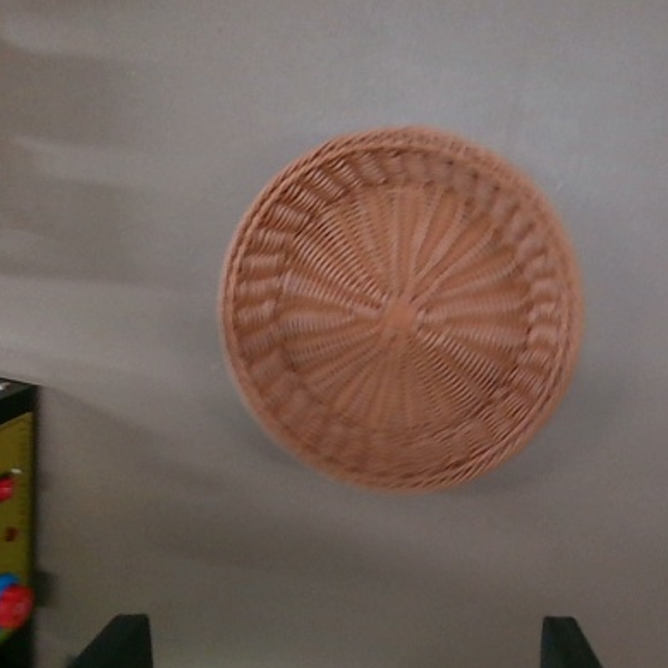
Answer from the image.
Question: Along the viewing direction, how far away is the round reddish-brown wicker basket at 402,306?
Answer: 22.6 inches

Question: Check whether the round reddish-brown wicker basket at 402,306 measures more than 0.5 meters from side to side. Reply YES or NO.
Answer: NO

